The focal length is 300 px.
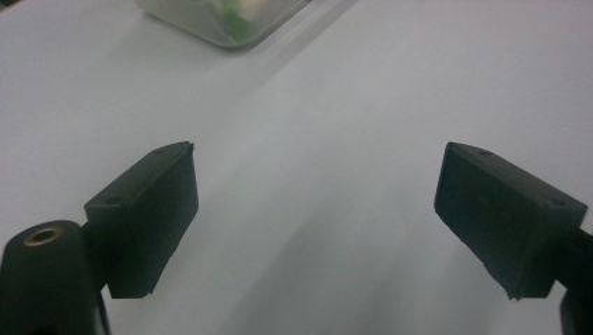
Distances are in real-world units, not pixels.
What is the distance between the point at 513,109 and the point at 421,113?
47 mm

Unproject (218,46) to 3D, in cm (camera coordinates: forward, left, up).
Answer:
(21.8, 5.6, 8.8)

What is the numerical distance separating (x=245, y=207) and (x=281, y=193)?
1.8 cm

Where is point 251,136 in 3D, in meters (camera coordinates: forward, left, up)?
(0.168, 0.025, 0.018)

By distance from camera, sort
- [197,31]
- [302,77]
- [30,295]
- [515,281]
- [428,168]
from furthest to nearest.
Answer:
1. [197,31]
2. [302,77]
3. [428,168]
4. [515,281]
5. [30,295]

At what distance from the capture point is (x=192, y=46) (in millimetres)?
222

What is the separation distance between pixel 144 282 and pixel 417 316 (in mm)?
94

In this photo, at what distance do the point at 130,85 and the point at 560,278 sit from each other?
23.5 cm

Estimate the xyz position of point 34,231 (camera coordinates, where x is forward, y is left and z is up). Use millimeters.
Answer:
(65, 57, -14)

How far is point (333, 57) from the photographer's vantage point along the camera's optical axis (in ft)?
0.645

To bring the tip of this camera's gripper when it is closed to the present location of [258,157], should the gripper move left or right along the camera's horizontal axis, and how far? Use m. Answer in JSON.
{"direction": "left", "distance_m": 0.025}

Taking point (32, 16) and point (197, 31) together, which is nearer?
point (197, 31)

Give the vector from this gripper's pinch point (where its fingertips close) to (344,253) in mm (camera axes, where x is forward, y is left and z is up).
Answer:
(19, -15, -40)

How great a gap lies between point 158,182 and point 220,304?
68 mm

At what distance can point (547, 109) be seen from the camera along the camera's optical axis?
15.5cm

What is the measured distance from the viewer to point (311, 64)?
0.642 feet

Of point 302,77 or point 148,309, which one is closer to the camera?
point 148,309

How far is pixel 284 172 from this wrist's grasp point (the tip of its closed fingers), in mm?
46

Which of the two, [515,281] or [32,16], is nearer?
[515,281]

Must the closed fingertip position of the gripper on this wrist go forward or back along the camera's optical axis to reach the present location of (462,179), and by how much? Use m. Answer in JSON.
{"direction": "back", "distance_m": 0.020}

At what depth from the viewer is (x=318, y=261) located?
12.6 cm

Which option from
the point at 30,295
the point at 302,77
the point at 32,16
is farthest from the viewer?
the point at 32,16

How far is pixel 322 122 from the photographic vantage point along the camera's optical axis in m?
0.167

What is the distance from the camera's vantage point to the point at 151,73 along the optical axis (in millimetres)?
211

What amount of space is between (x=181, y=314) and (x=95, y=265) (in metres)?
0.070

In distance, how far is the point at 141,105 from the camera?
19.4cm

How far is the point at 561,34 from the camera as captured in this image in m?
0.185
